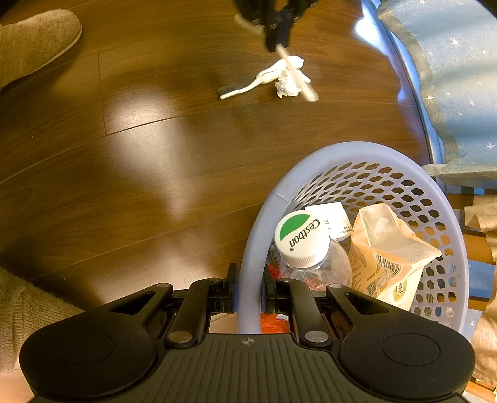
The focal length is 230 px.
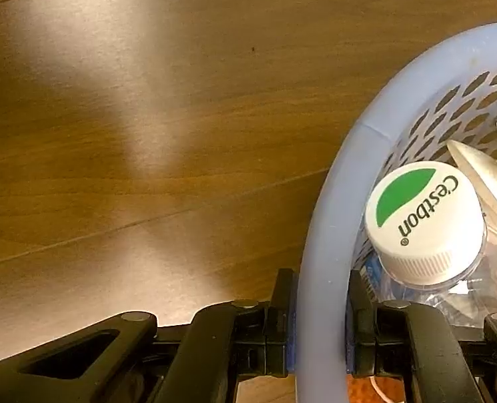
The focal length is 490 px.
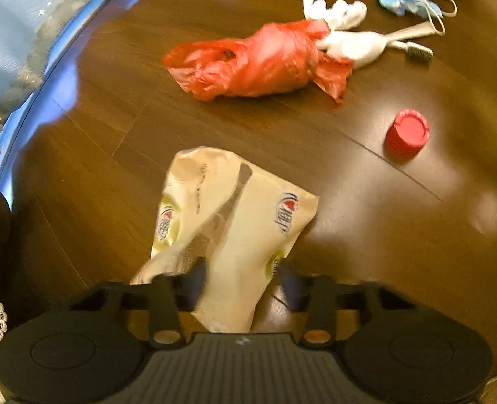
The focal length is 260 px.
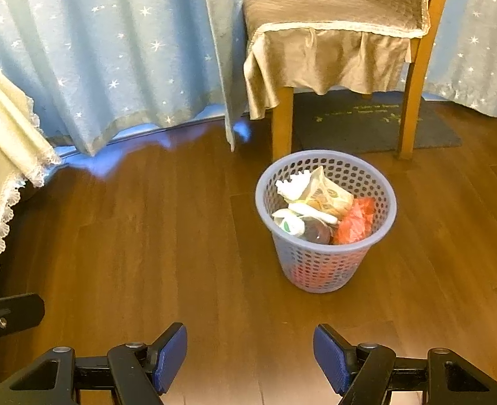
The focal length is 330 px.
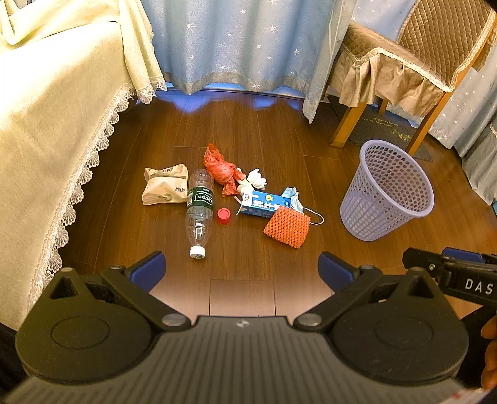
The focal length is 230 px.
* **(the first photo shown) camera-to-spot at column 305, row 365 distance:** 4.6 cm
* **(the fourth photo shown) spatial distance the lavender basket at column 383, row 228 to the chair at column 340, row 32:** 40.5 cm
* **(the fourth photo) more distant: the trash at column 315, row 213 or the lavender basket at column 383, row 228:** the trash
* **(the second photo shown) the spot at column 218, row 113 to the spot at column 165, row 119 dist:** 3.1 cm
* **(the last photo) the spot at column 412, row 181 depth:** 52.6 cm
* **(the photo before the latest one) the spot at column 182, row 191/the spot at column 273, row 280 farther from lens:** the spot at column 182, row 191
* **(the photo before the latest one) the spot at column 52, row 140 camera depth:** 101.6 cm
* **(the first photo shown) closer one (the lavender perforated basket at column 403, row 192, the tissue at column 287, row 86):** the lavender perforated basket
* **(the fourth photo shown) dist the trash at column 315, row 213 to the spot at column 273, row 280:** 17.9 cm
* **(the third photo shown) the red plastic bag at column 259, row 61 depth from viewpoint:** 18.5 cm
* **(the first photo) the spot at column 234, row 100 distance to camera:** 29.4 cm
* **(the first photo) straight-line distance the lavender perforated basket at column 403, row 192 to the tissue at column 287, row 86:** 22.7 cm
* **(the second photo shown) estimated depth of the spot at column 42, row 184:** 25.2 cm
